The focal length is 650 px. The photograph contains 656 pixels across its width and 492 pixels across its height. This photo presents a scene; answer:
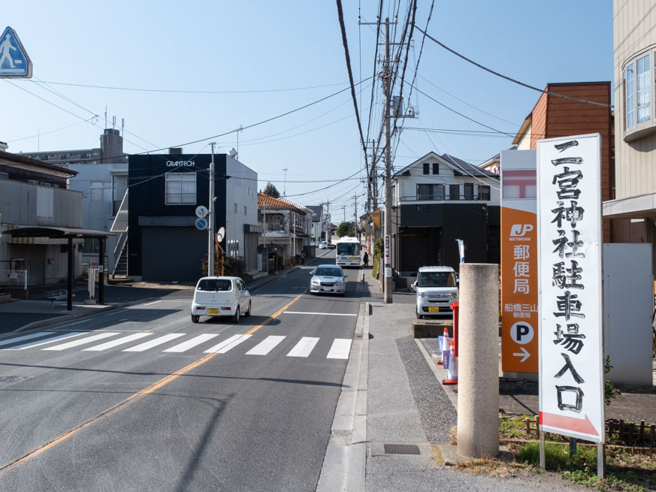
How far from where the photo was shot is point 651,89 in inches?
456

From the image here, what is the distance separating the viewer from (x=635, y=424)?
7952 mm

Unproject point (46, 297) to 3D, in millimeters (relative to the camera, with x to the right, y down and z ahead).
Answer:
(-12847, 2348, 29646)

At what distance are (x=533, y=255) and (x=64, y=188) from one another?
119 feet

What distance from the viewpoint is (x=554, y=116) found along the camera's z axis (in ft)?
70.7

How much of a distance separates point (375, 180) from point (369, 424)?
104 ft

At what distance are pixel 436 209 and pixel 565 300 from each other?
3625cm

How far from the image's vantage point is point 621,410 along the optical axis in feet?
29.7

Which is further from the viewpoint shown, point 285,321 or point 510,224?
point 285,321

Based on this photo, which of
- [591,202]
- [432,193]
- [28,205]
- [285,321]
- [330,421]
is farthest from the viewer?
[432,193]

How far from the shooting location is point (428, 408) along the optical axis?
9.58 m

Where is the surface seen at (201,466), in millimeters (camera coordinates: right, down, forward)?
(-1332, 2314, 6943)

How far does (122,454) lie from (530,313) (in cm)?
622

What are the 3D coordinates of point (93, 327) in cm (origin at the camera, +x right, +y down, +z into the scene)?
(-731, 254, 2032)

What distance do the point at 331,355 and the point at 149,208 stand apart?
30.7 metres

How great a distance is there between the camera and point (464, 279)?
23.3ft

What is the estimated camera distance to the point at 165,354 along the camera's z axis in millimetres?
14782

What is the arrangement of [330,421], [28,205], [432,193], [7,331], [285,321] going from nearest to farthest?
1. [330,421]
2. [7,331]
3. [285,321]
4. [28,205]
5. [432,193]

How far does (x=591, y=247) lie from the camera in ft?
21.0

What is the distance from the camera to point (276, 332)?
19.8 metres

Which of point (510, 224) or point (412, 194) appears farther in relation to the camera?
point (412, 194)

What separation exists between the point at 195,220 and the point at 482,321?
36.6m

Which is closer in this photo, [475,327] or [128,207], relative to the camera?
[475,327]
